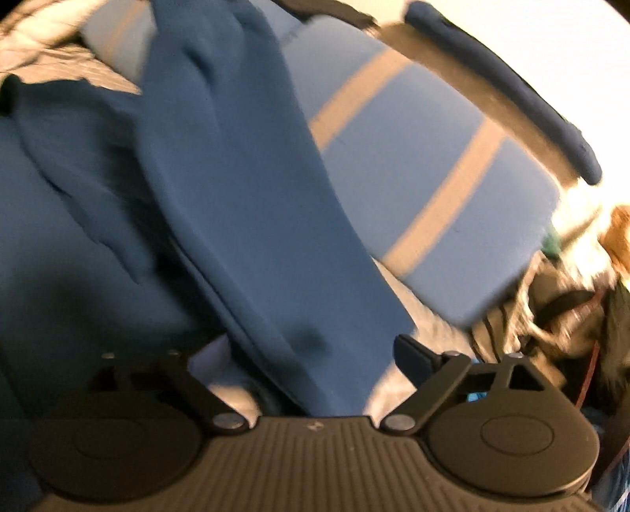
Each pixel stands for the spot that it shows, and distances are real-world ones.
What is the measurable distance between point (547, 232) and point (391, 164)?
11.77 inches

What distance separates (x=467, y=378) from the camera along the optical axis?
0.078m

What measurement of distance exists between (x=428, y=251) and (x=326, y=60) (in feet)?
1.102

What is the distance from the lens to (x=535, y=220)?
0.369 metres

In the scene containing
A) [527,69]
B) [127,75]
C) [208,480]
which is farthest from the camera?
[127,75]

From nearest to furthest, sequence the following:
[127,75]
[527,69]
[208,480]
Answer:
1. [208,480]
2. [527,69]
3. [127,75]

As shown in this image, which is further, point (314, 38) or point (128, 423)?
point (314, 38)

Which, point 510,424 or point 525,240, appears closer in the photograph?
point 510,424

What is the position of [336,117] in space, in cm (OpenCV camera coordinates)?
(3.3, -21.8, 38.9)

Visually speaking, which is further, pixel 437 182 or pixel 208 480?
pixel 437 182

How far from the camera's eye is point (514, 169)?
36.3 cm

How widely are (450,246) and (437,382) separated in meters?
0.366

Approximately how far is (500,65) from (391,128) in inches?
10.84

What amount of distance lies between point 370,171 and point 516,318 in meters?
0.310

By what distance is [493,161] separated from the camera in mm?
365

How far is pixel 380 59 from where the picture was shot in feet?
1.217

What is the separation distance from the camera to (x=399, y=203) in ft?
1.302

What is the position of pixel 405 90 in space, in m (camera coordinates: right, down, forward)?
(0.139, -0.267, 0.370)

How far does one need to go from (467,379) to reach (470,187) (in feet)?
1.244

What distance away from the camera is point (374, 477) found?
0.133ft

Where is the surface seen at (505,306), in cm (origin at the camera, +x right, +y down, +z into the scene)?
(31.1, 6.4, 39.9)

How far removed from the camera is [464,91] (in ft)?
1.445

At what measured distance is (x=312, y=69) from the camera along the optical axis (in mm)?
383
